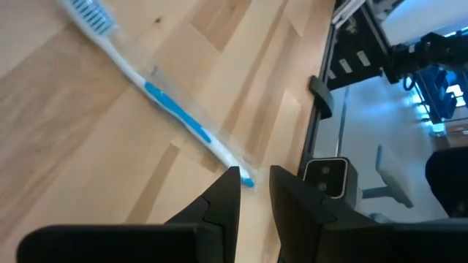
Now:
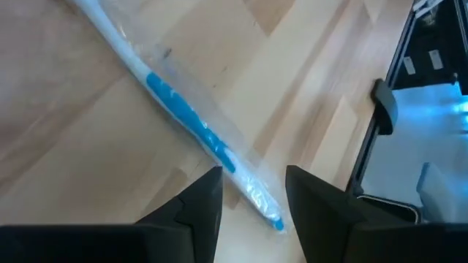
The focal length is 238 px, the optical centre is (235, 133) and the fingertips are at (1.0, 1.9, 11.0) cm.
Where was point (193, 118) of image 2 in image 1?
[178, 108]
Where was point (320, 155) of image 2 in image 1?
[275, 134]
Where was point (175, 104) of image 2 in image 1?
[165, 100]
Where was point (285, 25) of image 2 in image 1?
[232, 44]
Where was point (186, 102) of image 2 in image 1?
[172, 99]
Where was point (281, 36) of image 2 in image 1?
[231, 52]
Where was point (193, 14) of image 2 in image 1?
[168, 43]
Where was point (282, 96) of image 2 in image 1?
[238, 92]
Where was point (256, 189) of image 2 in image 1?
[229, 155]
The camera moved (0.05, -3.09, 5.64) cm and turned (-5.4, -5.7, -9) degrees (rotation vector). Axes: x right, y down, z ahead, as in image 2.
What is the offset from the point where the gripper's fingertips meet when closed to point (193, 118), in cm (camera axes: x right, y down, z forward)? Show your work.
In image 1: (178, 108)
Lens distortion: small
Corrected for the turn = (178, 108) rotated by (5.4, 5.7, 9) degrees = (208, 79)
Parallax in y = 79 − 118 = -39 px
Pixels from centre = 79 − 133 = -54 px
Depth = (focal length × move down − pixels from centre × move ahead) ÷ parallax = (238 × (-3.09) − (-54) × 5.64) ÷ (-39) = (-735.42 − (-304.56)) ÷ (-39) = -430.86 ÷ (-39) = 11.0 cm
Right of the camera = (x − centre x) × depth ÷ focal length = (193 − 235) × 11.0 ÷ 238 = -1.9 cm
Down from the camera = (y − centre y) × depth ÷ focal length = (118 − 133) × 11.0 ÷ 238 = -0.7 cm
From the fingertips = (right, down, depth) − fingertips = (-1.9, -0.7, 11.0) − (1.0, 1.9, 11.0) = (-2.9, -2.6, 0.0) cm
Is that point where the fingertips would close? no
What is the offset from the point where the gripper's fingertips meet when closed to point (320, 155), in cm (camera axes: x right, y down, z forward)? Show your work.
In image 1: (275, 134)
Lens distortion: small
Corrected for the turn = (275, 134) rotated by (5.4, 5.7, 9) degrees = (301, 120)
Parallax in y = 120 − 155 = -35 px
Pixels from centre = 120 − 133 = -13 px
Depth = (focal length × move down − pixels from centre × move ahead) ÷ parallax = (238 × (-3.09) − (-13) × 5.64) ÷ (-35) = (-735.42 − (-73.32)) ÷ (-35) = -662.1 ÷ (-35) = 18.9 cm
Right of the camera = (x − centre x) × depth ÷ focal length = (320 − 235) × 18.9 ÷ 238 = 6.7 cm
Down from the camera = (y − centre y) × depth ÷ focal length = (155 − 133) × 18.9 ÷ 238 = 1.7 cm
From the fingertips = (right, down, depth) − fingertips = (6.7, 1.7, 18.9) − (1.0, 1.9, 11.0) = (5.7, -0.2, 7.9) cm
Is that point where the fingertips would close? no
